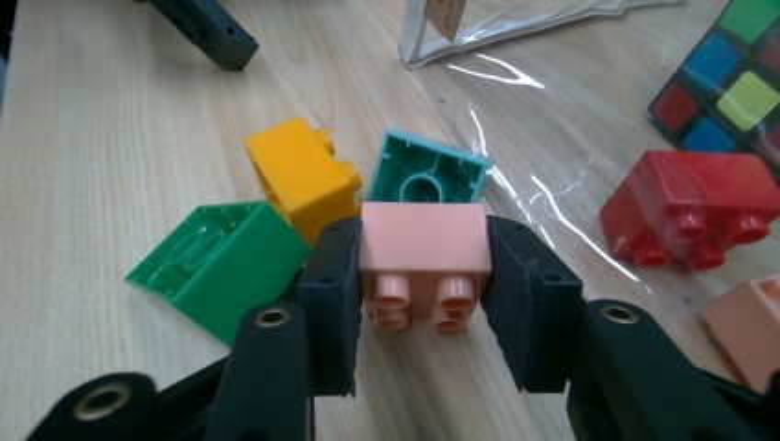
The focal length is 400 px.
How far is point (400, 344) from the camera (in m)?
0.115
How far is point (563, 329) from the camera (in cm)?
6.8
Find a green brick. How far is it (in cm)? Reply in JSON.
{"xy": [221, 263], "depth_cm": 9.1}
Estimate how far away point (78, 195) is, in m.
0.146
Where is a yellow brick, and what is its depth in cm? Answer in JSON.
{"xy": [300, 169], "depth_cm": 11.0}
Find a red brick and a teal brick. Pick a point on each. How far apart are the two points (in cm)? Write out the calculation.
Red brick: pixel (690, 201), depth ≈ 10.4 cm
Teal brick: pixel (427, 173), depth ≈ 12.0 cm
Difference across the image ≈ 6.8 cm
Depth difference = 12.0 − 10.4 = 1.6 cm
Distance = √(difference across the image² + depth difference²) = √(6.8² + 1.6²) = 7.0 cm
